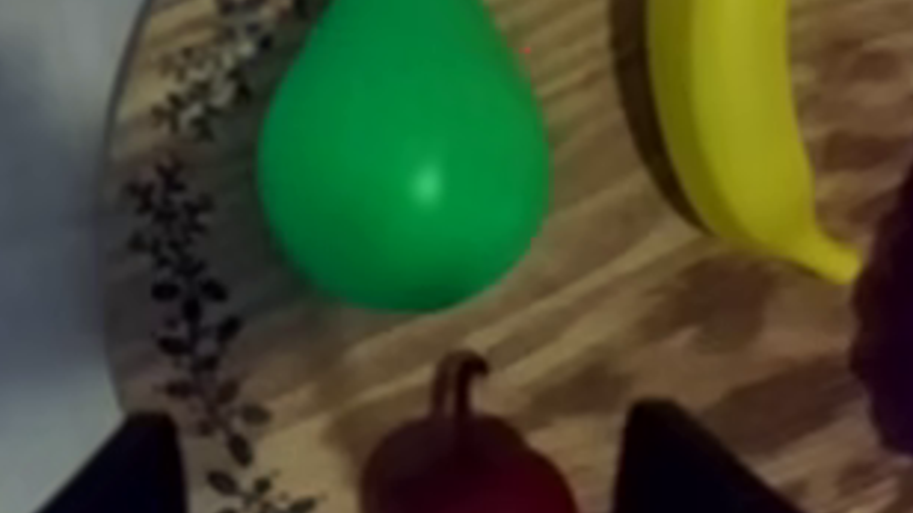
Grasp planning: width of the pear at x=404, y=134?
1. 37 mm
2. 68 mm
2.

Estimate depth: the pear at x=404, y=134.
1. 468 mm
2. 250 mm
2.

